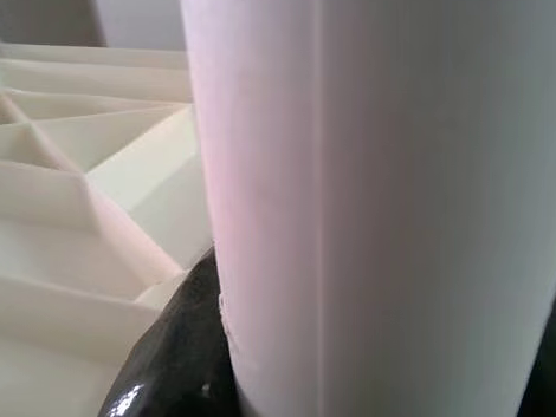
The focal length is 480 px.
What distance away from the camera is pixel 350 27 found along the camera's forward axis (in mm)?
47

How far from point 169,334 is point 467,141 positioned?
0.140ft

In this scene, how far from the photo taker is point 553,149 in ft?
0.17

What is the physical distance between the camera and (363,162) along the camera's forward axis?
52 millimetres

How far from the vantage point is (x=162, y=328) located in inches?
2.48

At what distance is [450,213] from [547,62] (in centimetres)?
1.9

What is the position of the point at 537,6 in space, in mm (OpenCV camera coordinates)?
(25, -20, 44)

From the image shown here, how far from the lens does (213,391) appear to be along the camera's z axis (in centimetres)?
5.6

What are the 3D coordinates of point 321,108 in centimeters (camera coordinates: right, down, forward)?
(0.5, -1.1, 5.1)

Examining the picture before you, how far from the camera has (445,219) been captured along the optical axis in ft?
0.18

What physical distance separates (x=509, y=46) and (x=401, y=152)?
0.01m

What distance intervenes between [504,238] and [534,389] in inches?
0.74

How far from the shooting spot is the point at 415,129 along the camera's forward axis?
0.163 feet

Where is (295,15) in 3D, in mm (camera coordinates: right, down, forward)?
(2, -20, 48)

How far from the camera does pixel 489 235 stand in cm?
5.5

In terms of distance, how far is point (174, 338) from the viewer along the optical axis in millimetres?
61
